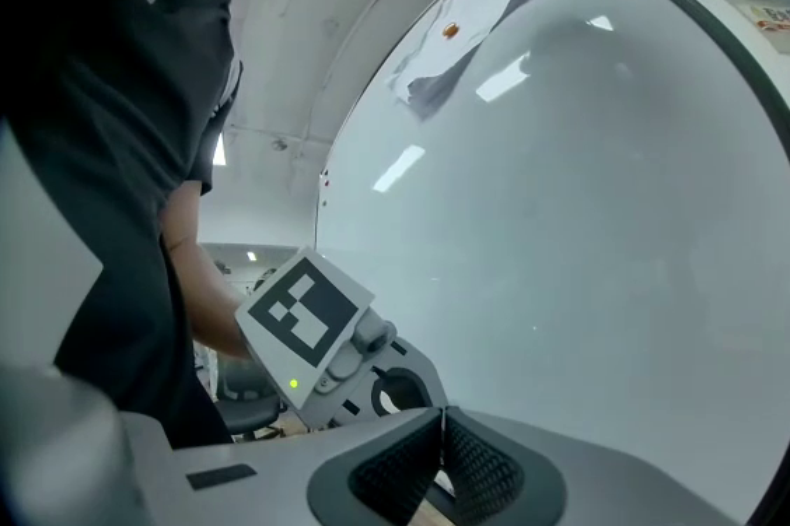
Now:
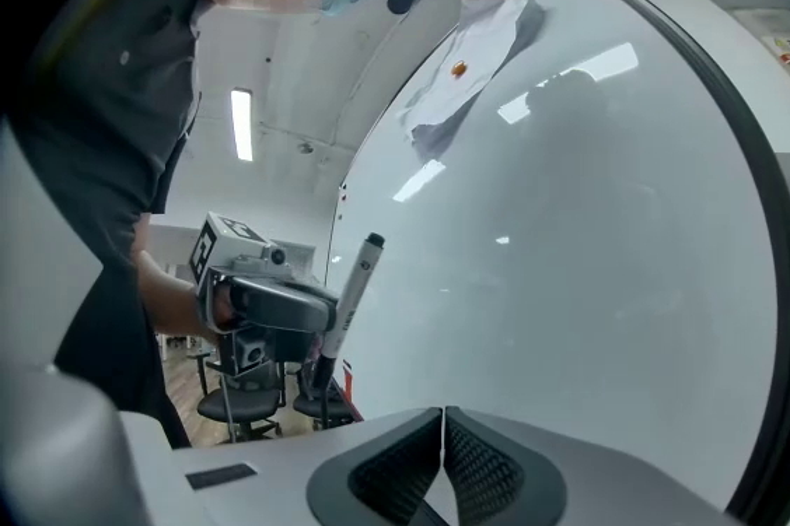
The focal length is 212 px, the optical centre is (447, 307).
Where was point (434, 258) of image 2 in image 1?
[448, 205]
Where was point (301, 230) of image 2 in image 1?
[282, 232]
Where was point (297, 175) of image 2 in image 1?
[273, 175]
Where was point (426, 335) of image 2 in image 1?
[447, 289]
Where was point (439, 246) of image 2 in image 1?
[452, 192]
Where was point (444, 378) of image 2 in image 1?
[476, 331]
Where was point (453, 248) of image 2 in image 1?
[470, 189]
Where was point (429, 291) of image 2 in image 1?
[445, 241]
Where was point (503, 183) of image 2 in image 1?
[522, 116]
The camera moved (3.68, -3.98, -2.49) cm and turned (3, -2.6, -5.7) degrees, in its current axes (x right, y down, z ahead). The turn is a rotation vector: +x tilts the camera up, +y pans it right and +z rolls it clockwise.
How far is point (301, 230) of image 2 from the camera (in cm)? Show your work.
In image 1: (282, 232)
Lens distortion: too large to triangulate
Depth: about 308.6 cm
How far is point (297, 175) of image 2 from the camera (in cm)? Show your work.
In image 1: (273, 175)
Lens distortion: too large to triangulate
Depth: about 250.2 cm
